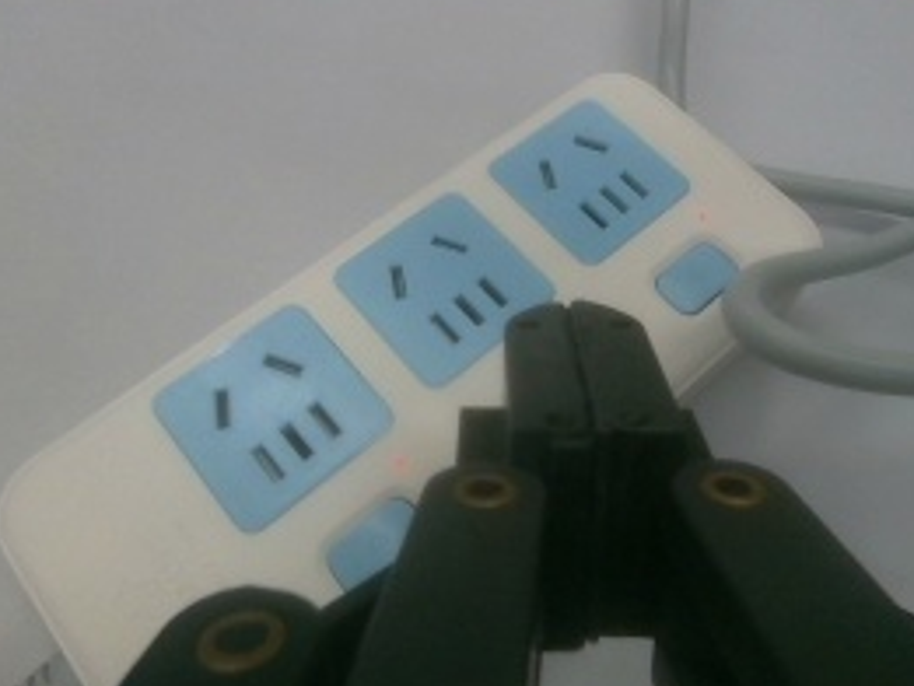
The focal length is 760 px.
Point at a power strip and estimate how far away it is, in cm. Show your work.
Position in the image: (239, 481)
Endpoints: (50, 627), (744, 165)
Apparent size = √((744 - 50)² + (627 - 165)²) = 834 px
Real size ≈ 16.2 cm
Depth = focal length · real size / apparent size = 760 · 16.2 / 834 = 14.8 cm
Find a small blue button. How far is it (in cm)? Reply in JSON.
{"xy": [695, 281], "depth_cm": 15.9}
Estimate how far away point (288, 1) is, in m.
0.227
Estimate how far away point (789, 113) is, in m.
0.219
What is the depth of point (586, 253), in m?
0.160
